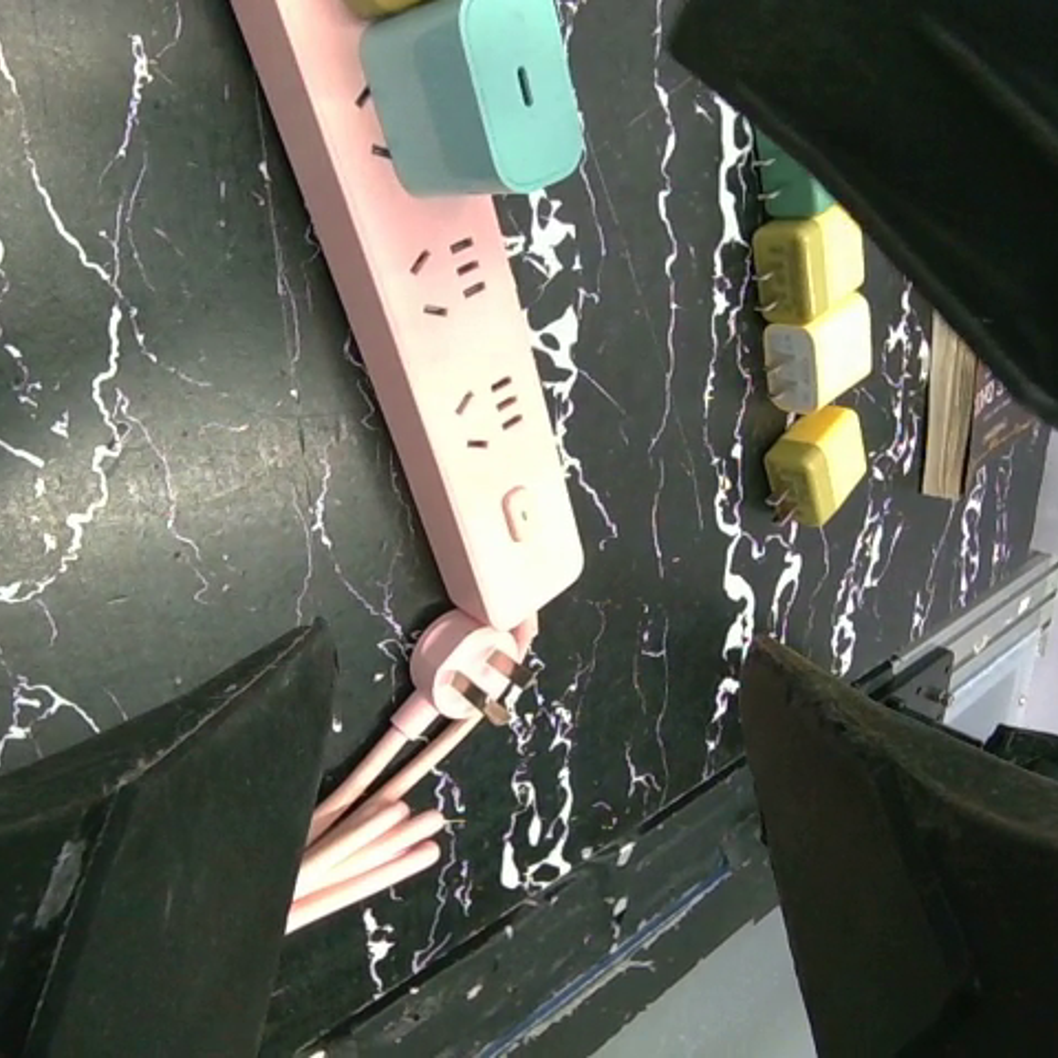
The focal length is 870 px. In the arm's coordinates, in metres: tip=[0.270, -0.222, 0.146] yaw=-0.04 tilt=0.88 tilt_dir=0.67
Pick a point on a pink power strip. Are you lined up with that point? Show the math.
Pink power strip: pixel (419, 265)
Spot straight below the gripper: (225, 485)
Error right in the image ~ 0.049 m
Error up in the image ~ 0.058 m
Image right, in the arm's axes = (cos(yaw), sin(yaw)) = (cos(-0.04), sin(-0.04)) = (0.999, -0.040)
Image up, in the arm's axes = (-sin(yaw), cos(yaw)) = (0.040, 0.999)
Move = error right * image right + error up * image up = 0.049 * (0.999, -0.040) + 0.058 * (0.040, 0.999) = (0.051, 0.056) m
Goal = tip + move = (0.270, -0.222) + (0.051, 0.056) = (0.321, -0.166) m
Length of the move = sqrt(0.051**2 + 0.056**2) = 0.076 m
Lined up (within 0.02 m)? 0.076 >= 0.02, so no
